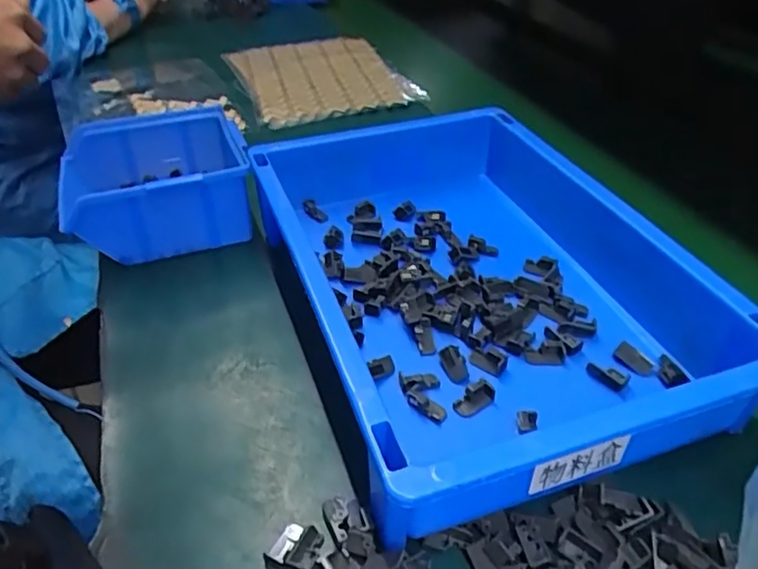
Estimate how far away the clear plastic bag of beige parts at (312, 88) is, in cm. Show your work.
Edge pixels: (258, 121), (421, 89)
Physical span ≈ 19.7 cm
Apparent span = √((421 − 258)² + (121 − 89)²) = 166 px
Focal length ≈ 610 px
Depth = focal length × physical span ÷ apparent span = 610 × 19.7 ÷ 166 = 72.4 cm
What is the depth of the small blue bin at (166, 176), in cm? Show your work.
Edge pixels: (58, 190), (246, 190)
Physical span ≈ 14.7 cm
Apparent span = 246 − 58 = 188 px
Depth = focal length × physical span ÷ apparent span = 610 × 14.7 ÷ 188 = 47.7 cm
